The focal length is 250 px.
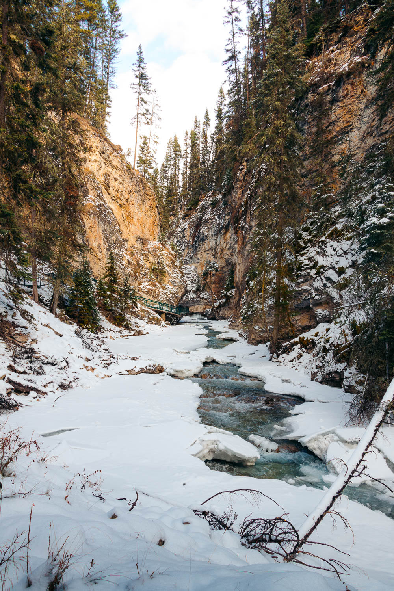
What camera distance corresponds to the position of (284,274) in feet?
44.8

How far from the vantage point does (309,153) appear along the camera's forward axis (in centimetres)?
1766

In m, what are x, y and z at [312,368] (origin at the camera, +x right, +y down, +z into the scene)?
(5.07, 3.22, 10.80)

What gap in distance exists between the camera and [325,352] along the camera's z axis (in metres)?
10.1

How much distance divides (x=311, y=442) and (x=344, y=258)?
30.4ft

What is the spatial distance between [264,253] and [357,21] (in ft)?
59.0

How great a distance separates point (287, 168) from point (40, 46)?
1225 centimetres

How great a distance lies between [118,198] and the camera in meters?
30.4

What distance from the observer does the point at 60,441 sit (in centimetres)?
477

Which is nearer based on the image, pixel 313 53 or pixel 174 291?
pixel 313 53

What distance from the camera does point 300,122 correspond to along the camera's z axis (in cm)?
1934

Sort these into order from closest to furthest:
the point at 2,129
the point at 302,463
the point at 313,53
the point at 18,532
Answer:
the point at 18,532, the point at 302,463, the point at 2,129, the point at 313,53

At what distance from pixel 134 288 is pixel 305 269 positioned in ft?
64.1

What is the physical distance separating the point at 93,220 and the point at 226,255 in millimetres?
21432

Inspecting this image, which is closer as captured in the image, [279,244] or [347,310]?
[347,310]

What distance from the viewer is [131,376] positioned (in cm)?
1069

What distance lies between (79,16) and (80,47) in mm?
15379

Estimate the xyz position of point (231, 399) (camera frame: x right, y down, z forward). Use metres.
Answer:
(1.34, 4.05, 9.52)

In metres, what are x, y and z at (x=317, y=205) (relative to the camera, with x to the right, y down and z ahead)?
(7.33, -5.50, 14.93)

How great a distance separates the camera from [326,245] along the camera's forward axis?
13570mm

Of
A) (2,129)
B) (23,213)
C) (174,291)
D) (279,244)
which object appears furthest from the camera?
(174,291)

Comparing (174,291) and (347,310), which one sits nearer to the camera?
(347,310)

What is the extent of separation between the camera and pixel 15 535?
5.85 ft
